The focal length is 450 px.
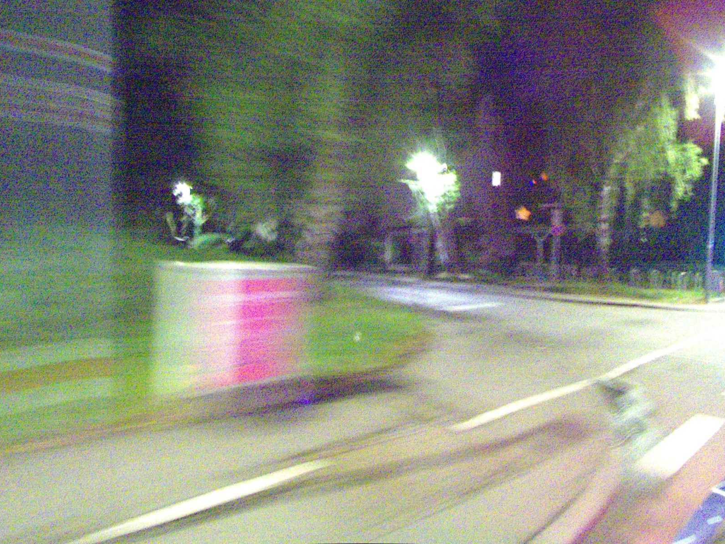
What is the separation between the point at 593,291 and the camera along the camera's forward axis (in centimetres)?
1816

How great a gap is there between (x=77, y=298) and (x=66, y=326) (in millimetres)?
564

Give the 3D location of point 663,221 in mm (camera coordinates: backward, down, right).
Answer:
(-30810, -3355, 20766)

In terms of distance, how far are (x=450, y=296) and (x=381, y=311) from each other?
26.1ft

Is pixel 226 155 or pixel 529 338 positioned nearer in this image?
pixel 226 155

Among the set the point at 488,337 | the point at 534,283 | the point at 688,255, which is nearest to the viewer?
the point at 488,337

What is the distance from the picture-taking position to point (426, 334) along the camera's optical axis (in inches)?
288

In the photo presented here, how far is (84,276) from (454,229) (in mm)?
23489

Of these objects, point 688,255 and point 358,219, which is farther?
point 688,255

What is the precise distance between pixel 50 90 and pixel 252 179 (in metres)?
4.04

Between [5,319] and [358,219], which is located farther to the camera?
[358,219]

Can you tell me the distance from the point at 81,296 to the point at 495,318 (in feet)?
27.7

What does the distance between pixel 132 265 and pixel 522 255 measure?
26.9m

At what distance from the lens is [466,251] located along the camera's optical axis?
25934mm

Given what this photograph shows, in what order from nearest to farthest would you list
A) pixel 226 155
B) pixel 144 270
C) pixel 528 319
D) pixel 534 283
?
pixel 226 155 < pixel 144 270 < pixel 528 319 < pixel 534 283

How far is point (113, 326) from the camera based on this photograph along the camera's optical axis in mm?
5392

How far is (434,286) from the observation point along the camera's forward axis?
19895 mm

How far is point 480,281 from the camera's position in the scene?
21.4m

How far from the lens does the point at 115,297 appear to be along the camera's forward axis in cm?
604

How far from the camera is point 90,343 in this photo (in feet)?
15.4

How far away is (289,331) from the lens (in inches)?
223

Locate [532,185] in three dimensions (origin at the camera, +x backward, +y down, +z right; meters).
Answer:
(-28.46, -5.28, 10.84)

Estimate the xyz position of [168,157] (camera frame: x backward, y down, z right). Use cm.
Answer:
(-1139, -277, -491)
